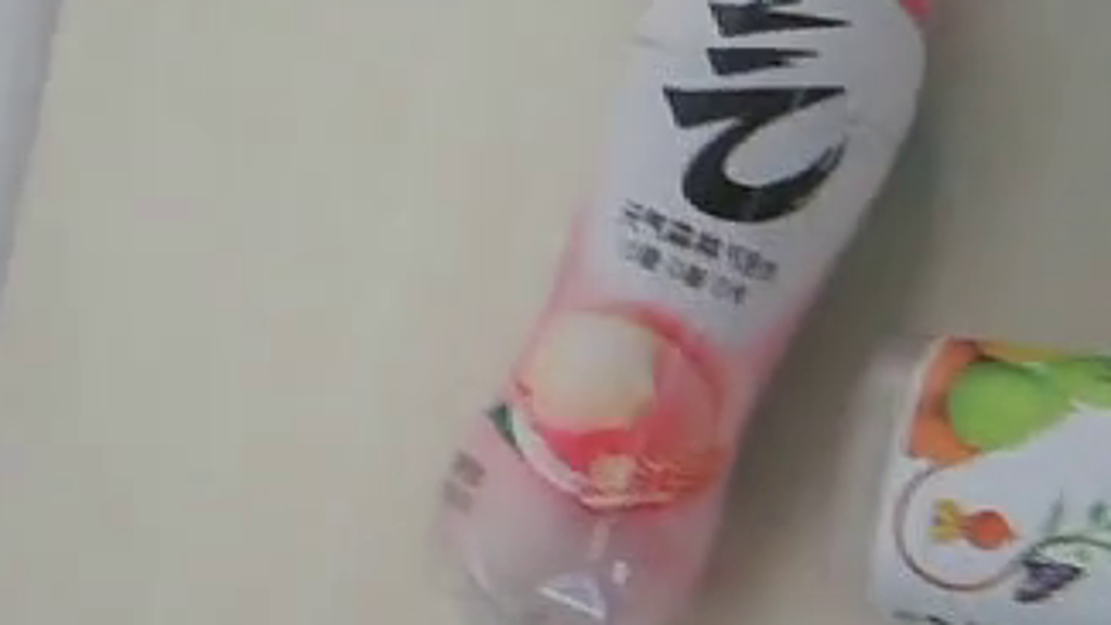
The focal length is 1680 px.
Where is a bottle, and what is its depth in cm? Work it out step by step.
Pixel: (770, 93)
Edge pixels: (607, 162), (831, 265)
Apparent size = √((831 − 607)² + (265 − 162)²) = 247 px
True size ≈ 5.5 cm
Depth = focal length × true size / apparent size = 1680 × 5.5 / 247 = 37.4 cm
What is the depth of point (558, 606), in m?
0.395
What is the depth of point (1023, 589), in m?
0.323
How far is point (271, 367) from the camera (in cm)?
51.2
